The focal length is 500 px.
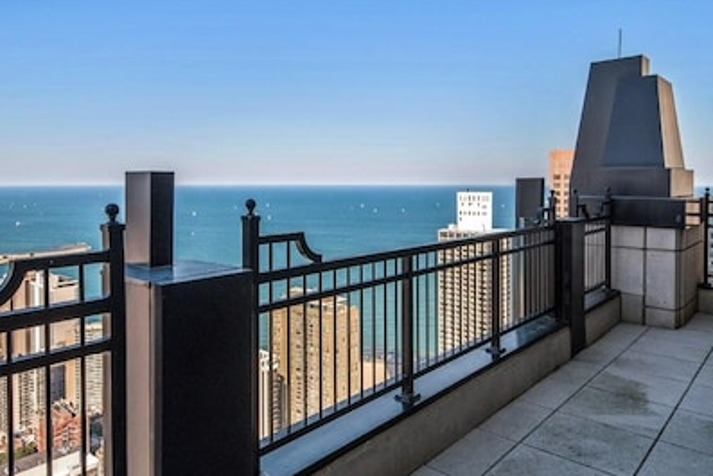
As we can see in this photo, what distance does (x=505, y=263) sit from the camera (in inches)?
174

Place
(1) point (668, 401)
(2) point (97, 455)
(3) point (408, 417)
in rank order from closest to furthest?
(2) point (97, 455) < (3) point (408, 417) < (1) point (668, 401)

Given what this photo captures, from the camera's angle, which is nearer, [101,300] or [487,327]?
[101,300]

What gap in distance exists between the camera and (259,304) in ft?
7.35

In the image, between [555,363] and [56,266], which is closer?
[56,266]

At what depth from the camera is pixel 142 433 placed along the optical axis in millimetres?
1828

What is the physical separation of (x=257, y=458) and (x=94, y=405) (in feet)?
2.47

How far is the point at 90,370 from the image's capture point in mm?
1859

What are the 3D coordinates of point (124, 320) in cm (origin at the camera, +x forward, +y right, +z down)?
(181, -85, 30)

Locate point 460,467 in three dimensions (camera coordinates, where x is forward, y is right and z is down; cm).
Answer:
(317, 63, 138)

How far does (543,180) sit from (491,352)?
2234 millimetres

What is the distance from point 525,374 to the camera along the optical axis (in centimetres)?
431

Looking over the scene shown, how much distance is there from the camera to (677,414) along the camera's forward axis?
3.99m

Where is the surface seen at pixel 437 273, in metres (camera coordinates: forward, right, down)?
(3.38, 0.54, 0.23)

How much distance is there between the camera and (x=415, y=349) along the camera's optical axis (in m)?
3.19

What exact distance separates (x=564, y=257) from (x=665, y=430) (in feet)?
5.81

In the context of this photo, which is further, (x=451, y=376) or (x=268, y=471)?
(x=451, y=376)

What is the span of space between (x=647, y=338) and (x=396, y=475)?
4236 millimetres

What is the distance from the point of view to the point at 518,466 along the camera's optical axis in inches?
126

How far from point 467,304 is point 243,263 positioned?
7.32 ft

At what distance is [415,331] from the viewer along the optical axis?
10.3 feet

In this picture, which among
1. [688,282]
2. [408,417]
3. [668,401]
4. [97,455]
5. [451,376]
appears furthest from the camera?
[688,282]

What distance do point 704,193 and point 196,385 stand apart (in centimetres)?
748
